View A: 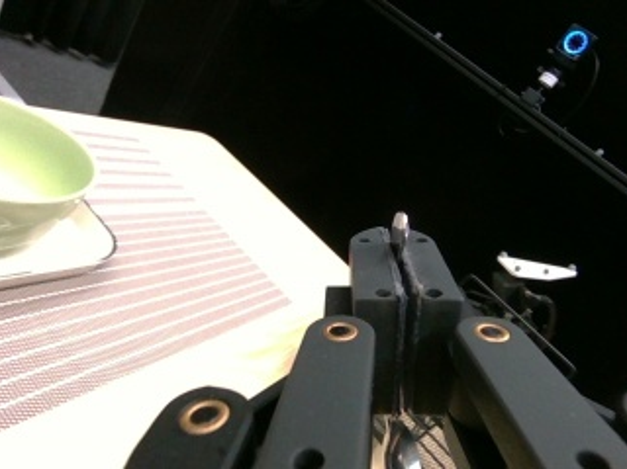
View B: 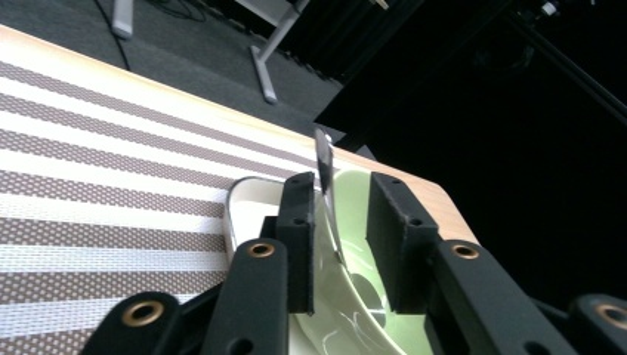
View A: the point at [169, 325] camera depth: 0.333 meters.
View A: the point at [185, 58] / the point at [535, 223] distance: 1.330 meters.
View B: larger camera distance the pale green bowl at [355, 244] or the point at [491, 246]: The point at [491, 246].
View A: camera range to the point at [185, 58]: 1.580 meters.
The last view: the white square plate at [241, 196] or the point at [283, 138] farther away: The point at [283, 138].
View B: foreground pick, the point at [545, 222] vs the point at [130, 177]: The point at [130, 177].
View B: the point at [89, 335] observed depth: 0.122 meters.
